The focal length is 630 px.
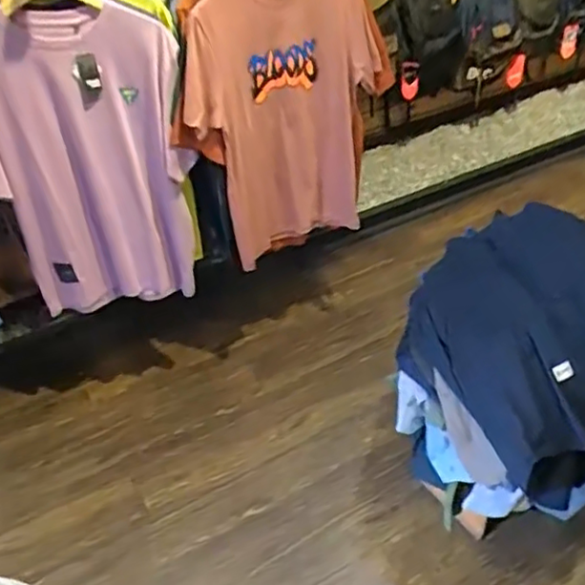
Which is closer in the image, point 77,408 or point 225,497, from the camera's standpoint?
point 225,497

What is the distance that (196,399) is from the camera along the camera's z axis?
6.209 feet

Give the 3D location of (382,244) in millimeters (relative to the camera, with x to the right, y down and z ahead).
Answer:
(318, -168, 2235)

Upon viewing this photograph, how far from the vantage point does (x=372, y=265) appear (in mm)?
2167

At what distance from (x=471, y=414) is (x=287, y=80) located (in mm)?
844

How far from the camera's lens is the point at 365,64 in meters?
1.499

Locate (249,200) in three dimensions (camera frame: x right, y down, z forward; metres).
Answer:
(-0.105, -0.224, 1.572)

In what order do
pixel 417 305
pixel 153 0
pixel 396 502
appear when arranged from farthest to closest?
pixel 396 502, pixel 417 305, pixel 153 0

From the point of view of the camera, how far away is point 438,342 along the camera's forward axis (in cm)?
132.1

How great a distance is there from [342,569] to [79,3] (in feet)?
4.395

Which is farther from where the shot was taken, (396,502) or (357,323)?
(357,323)

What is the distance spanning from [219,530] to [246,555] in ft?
0.329

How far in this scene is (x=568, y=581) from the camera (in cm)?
142.1

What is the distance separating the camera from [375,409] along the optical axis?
71.32 inches

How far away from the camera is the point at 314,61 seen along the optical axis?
147.8 cm

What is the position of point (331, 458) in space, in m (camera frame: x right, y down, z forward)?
(0.106, 0.452, 1.704)

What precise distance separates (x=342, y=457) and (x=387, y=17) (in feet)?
4.588

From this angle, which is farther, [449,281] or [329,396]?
[329,396]

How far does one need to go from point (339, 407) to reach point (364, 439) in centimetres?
12.7

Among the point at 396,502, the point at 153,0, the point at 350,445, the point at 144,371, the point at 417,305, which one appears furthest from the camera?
the point at 144,371

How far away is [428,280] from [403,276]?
755mm

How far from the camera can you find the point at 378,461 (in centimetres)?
168.3

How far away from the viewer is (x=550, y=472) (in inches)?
45.00
